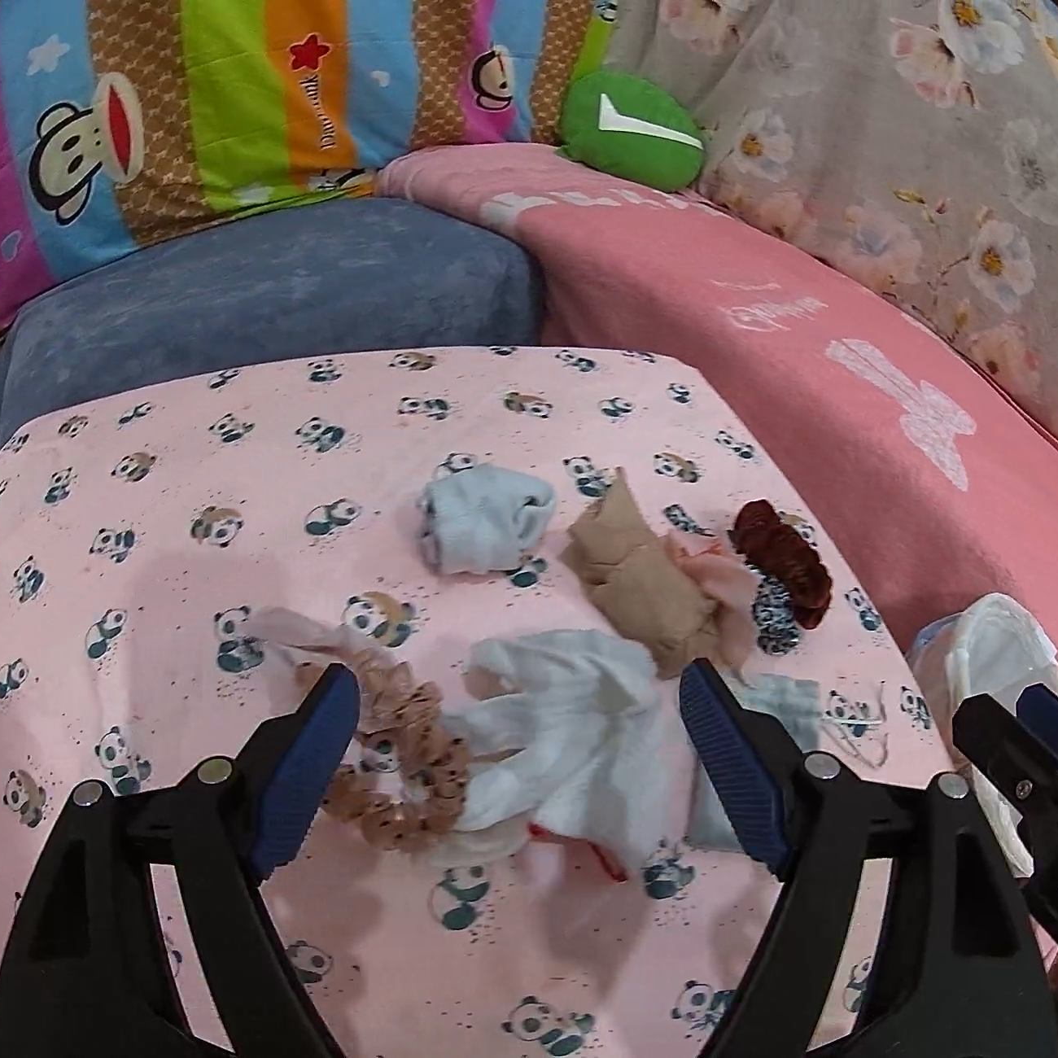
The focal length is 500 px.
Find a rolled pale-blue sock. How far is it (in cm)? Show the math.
Pixel: (486, 522)
Edge pixels: (487, 463), (487, 574)
Span in the image = 574 - 463 = 111 px
Real span ~ 5.4 cm
Depth = focal length * real span / span in the image = 500 * 5.4 / 111 = 24.3 cm
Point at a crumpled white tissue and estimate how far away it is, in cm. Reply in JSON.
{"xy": [575, 733], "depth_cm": 17.1}
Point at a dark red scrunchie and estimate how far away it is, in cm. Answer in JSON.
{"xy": [787, 562], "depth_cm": 24.1}
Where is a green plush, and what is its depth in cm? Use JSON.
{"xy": [632, 123], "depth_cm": 81.1}
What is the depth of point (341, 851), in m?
0.161
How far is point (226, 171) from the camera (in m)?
0.511
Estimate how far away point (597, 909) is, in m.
0.160
